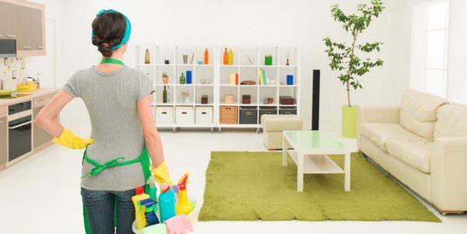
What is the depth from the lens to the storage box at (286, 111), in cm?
892.2
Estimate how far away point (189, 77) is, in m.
8.98
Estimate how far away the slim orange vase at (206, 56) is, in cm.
895.3
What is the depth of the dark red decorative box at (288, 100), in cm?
890.6
